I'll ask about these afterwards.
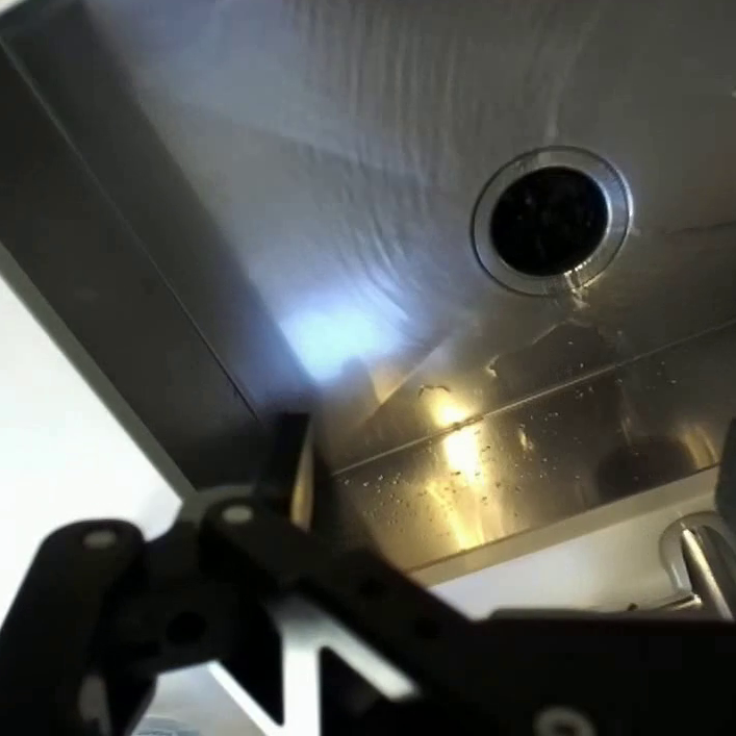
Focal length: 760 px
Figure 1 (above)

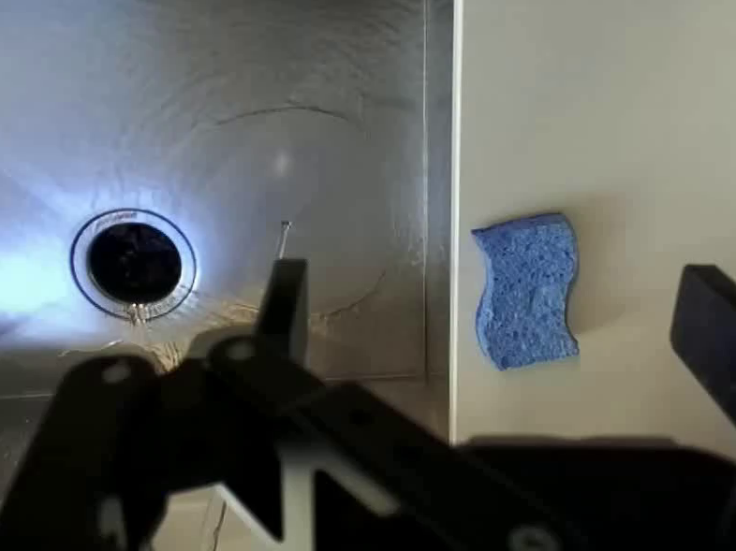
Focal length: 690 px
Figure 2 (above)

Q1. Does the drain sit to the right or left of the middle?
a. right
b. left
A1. b.

